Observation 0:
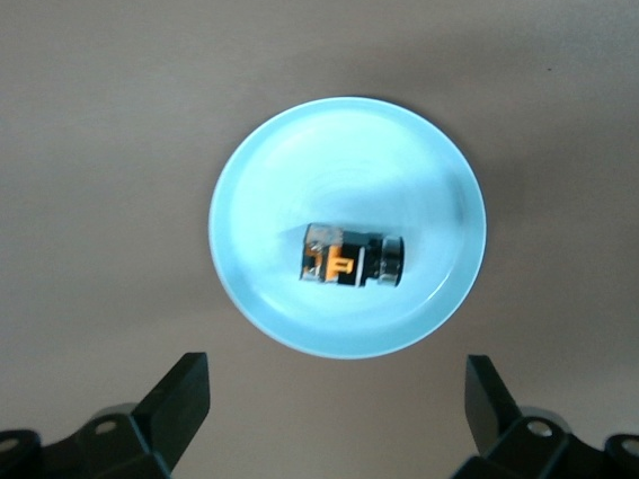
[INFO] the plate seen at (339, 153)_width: 185 mm
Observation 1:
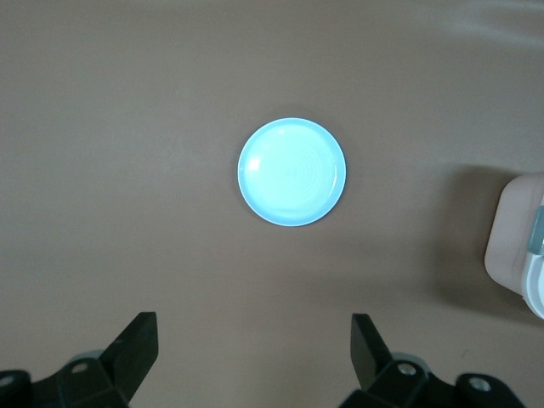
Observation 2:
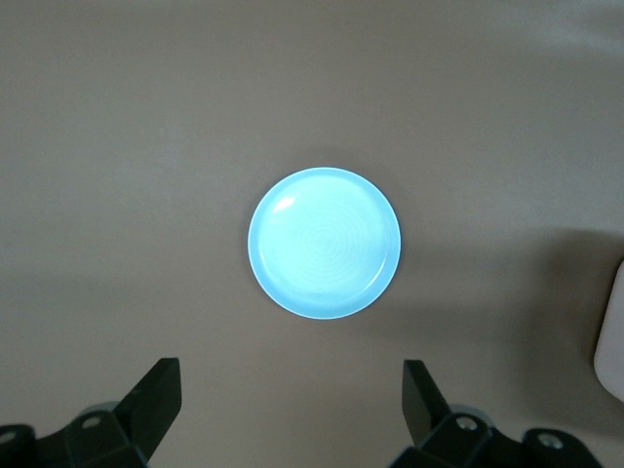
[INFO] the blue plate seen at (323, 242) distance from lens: 473 mm
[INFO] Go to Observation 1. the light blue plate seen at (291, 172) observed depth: 578 mm
